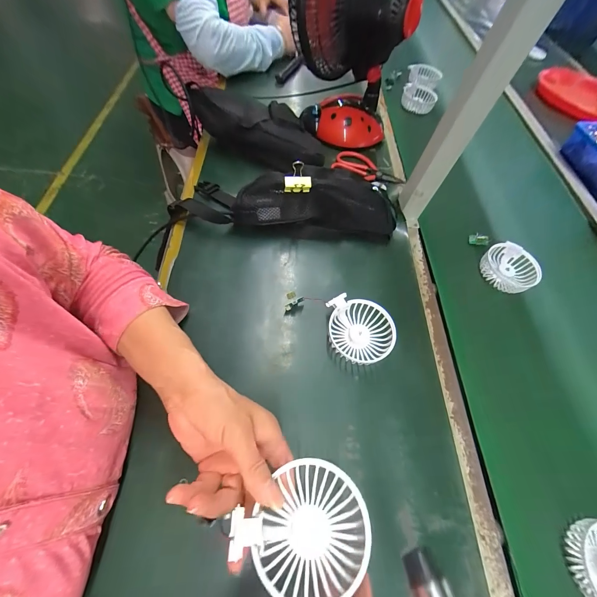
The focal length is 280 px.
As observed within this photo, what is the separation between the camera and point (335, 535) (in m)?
0.229

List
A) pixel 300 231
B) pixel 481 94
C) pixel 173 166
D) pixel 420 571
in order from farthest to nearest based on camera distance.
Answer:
pixel 173 166 > pixel 300 231 > pixel 481 94 > pixel 420 571

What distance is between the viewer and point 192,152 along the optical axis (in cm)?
95.5

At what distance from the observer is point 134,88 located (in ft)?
3.383

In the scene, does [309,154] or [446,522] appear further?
[309,154]

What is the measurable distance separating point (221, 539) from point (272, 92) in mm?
821

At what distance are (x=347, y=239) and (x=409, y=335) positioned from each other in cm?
18.8

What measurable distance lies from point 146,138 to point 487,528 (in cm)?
168.3

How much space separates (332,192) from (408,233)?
0.168 metres

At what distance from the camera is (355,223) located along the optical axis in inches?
18.29

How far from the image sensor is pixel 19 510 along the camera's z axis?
181 millimetres

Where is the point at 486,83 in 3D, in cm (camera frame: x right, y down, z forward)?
(22.2, -25.3, 32.4)

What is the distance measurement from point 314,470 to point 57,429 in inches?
8.31

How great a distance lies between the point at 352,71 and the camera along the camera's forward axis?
542 millimetres

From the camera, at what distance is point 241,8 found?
65.1 cm

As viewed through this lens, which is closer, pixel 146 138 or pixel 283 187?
pixel 283 187

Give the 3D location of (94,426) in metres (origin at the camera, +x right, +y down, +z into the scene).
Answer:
(-0.183, 0.115, 0.247)

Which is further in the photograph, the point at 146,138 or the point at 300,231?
the point at 146,138

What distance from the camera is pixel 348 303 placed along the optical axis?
0.389 metres

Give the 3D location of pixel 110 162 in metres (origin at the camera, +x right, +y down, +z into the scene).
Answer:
(-1.009, -0.729, 1.477)

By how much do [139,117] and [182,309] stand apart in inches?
53.75

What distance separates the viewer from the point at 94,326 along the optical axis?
0.297 metres

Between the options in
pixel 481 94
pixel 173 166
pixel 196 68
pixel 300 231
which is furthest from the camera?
pixel 173 166
